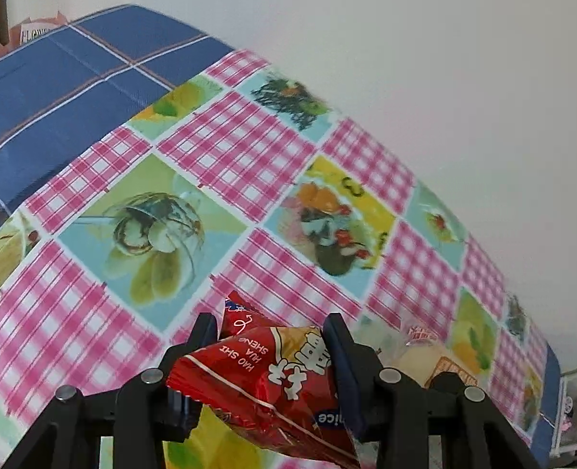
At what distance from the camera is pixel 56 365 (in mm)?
139

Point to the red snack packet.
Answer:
(269, 390)

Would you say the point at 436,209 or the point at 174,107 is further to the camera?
the point at 436,209

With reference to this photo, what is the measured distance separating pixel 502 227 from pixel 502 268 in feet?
0.276

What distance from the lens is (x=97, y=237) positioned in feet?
0.629

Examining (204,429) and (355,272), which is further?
(355,272)

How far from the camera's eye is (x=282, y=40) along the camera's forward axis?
33.4 cm

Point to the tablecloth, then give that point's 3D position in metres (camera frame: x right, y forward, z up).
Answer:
(269, 165), at (-0.018, 0.287, 0.069)

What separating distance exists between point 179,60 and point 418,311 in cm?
42.2

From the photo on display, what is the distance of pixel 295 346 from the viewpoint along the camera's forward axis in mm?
93

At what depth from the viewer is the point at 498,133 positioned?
0.285 m

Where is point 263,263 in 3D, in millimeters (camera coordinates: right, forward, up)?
(-20, 243, -24)

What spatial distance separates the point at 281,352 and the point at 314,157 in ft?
0.840

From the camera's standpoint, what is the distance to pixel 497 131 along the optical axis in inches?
11.17

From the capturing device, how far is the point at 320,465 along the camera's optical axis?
18.2 cm

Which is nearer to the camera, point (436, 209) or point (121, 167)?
point (121, 167)

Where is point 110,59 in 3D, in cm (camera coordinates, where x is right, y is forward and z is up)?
(-22.4, 28.0, 23.1)

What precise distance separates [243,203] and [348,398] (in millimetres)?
204

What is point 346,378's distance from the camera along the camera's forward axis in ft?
0.264
